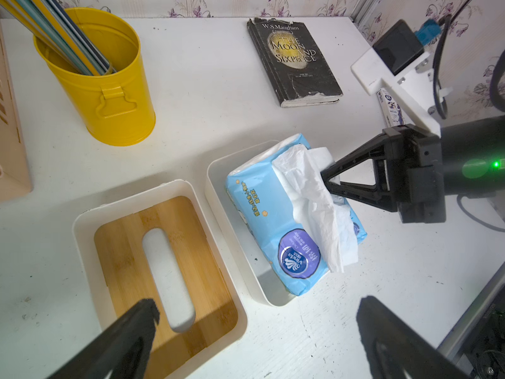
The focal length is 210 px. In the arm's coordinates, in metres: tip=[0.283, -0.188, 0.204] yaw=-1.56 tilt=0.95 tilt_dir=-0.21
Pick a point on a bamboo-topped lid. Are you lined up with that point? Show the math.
Bamboo-topped lid: pixel (123, 245)
Spot straight below the gripper: (214, 300)
Gap right in the image ≈ -0.112 m
Gap up in the image ≈ 0.055 m
Image right, in the arm's axes = (cos(yaw), sin(yaw)) = (cos(-1.56), sin(-1.56)) = (0.011, -1.000)
Image up, in the arm's axes = (-sin(yaw), cos(yaw)) = (1.000, 0.011)
Move = gap right * image right + gap up * image up = -0.112 * (0.011, -1.000) + 0.055 * (1.000, 0.011) = (0.054, 0.113) m
Target = tip + move = (0.283, -0.188) + (0.054, 0.113) = (0.337, -0.075) m
Length of the move = sqrt(0.054^2 + 0.113^2) = 0.125 m
Lined up (within 0.02 m)? 0.125 >= 0.02, so no
